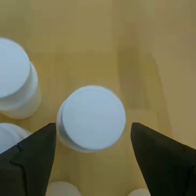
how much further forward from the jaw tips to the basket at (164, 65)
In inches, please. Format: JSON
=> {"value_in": 4.0}
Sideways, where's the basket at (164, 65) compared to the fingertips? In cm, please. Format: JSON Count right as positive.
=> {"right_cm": 8.6}
